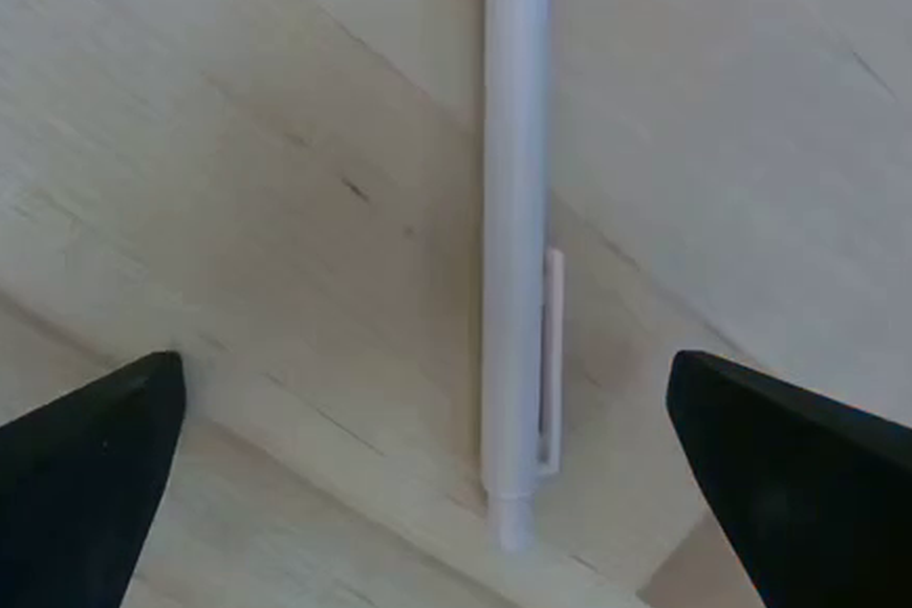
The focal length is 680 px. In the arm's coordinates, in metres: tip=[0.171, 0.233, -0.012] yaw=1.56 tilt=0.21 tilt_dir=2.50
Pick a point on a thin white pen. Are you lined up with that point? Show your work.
Thin white pen: pixel (516, 200)
Spot straight below the gripper: (419, 387)
Gap right in the picture ≈ 0.013 m
Gap up in the picture ≈ 0.030 m
Picture right, in the arm's axes = (cos(yaw), sin(yaw)) = (cos(1.56), sin(1.56)) = (0.011, 1.000)
Picture up, in the arm's axes = (-sin(yaw), cos(yaw)) = (-1.000, 0.011)
Move = gap right * picture right + gap up * picture up = 0.013 * (0.011, 1.000) + 0.030 * (-1.000, 0.011) = (-0.030, 0.013) m
Target = tip + move = (0.171, 0.233) + (-0.030, 0.013) = (0.141, 0.246) m
Length of the move = sqrt((-0.030)^2 + 0.013^2) = 0.033 m
Lined up (within 0.02 m)? 0.033 >= 0.02, so no
